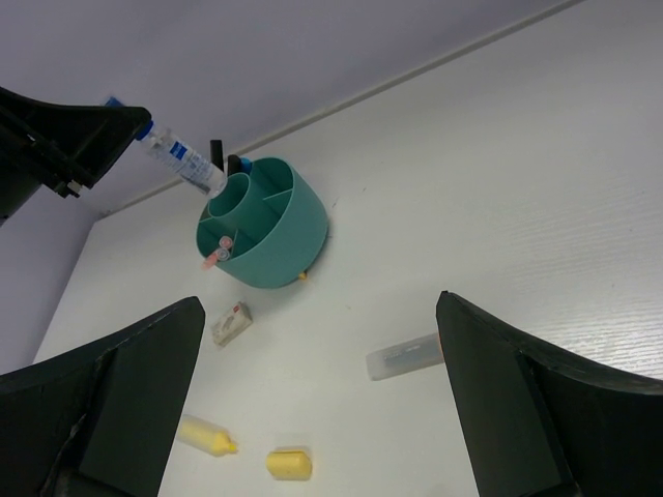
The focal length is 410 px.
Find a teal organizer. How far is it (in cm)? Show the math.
Location: (267, 209)
Edges: (227, 273), (303, 180)
Size in pixels = √((303 - 227)² + (273 - 180)²) = 120 px
True size ≈ 13.4 cm
Depth = focal length · true size / size in pixels = 410 · 13.4 / 120 = 45.8 cm
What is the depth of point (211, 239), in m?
0.51
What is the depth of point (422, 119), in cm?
53.8
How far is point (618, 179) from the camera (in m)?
0.36
